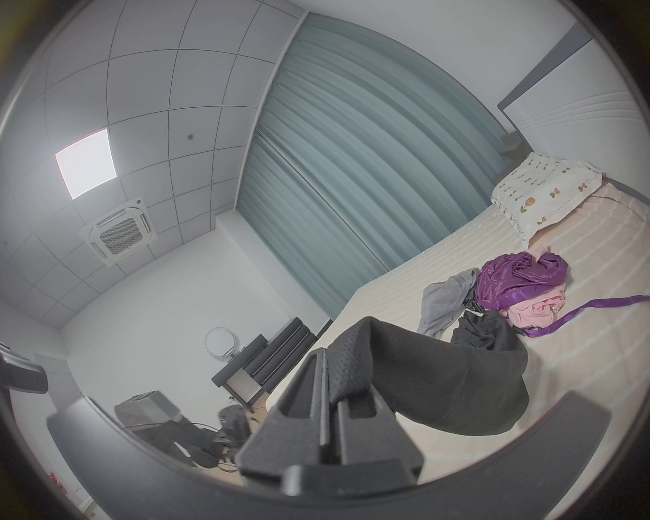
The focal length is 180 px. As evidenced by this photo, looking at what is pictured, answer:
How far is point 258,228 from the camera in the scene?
10.056 ft

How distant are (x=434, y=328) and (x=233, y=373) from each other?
8.472 feet

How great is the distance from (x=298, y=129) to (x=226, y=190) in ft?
5.568

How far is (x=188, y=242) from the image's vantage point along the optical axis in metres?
2.796

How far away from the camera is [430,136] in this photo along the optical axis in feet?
3.564

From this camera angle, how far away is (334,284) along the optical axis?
263.4 centimetres

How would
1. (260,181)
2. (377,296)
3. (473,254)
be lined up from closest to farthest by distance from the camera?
(473,254)
(377,296)
(260,181)

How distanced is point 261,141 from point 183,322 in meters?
2.953

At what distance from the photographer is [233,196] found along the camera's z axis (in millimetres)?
2881

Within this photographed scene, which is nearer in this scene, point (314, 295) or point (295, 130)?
point (295, 130)

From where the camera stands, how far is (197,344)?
2202 mm

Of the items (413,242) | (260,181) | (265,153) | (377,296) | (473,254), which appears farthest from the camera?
(260,181)

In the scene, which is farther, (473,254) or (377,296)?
(377,296)

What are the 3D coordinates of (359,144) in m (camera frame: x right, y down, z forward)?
(0.327, -1.087, 1.441)

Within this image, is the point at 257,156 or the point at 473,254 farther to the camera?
the point at 257,156

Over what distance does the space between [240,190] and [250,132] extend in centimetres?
110.2

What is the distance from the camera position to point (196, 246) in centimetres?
283.6

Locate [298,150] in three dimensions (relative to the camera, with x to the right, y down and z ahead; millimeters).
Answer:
(-307, -1277, 1834)

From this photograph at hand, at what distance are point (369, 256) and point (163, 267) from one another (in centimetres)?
336.3

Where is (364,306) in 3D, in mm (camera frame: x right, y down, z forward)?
(319, 363, 1342)

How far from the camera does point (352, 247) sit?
2094mm

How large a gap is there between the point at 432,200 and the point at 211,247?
11.533 ft

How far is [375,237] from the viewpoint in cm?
185.8
